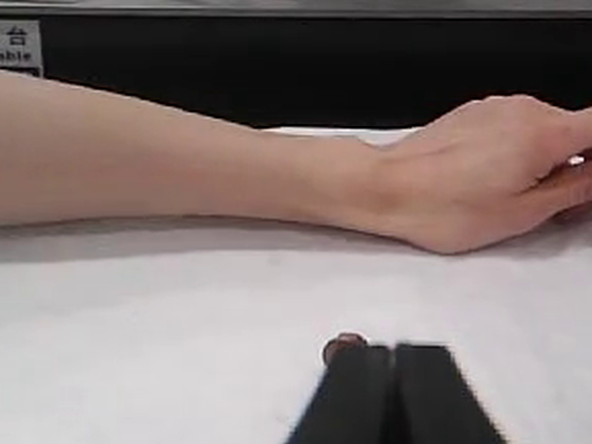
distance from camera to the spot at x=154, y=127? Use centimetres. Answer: 48.6
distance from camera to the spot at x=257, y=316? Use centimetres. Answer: 45.6
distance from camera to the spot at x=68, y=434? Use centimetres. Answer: 39.2
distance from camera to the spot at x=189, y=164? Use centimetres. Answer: 48.8
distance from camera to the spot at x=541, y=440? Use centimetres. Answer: 39.0
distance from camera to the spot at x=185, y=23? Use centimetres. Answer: 63.9
